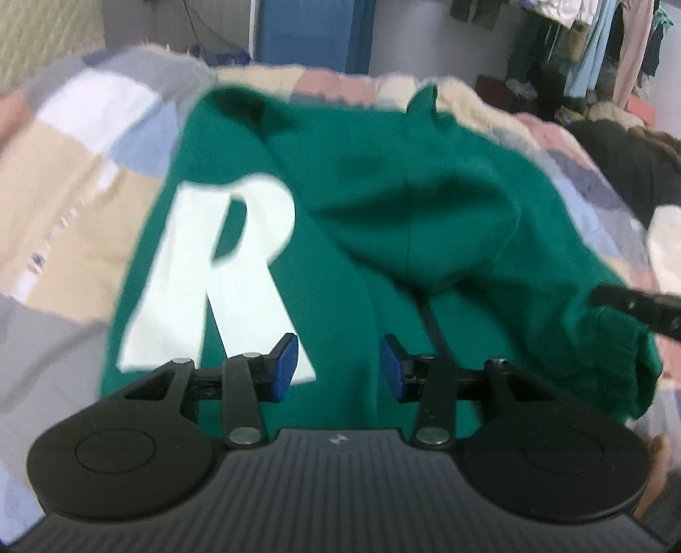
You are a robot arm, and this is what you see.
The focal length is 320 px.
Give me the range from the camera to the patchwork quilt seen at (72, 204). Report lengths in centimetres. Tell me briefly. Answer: From the lens, the patchwork quilt seen at (72, 204) is about 31.4 centimetres away.
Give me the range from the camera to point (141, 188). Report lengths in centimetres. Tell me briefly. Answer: From the lens, point (141, 188) is about 38.0 centimetres away.
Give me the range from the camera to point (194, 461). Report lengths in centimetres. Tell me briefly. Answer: From the lens, point (194, 461) is about 4.7 centimetres away.
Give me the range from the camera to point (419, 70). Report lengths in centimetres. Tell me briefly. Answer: From the lens, point (419, 70) is about 206.6 centimetres away.
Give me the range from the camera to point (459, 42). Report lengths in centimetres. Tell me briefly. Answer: From the lens, point (459, 42) is about 182.0 centimetres away.
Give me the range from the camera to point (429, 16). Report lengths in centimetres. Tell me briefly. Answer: From the lens, point (429, 16) is about 169.8 centimetres away.
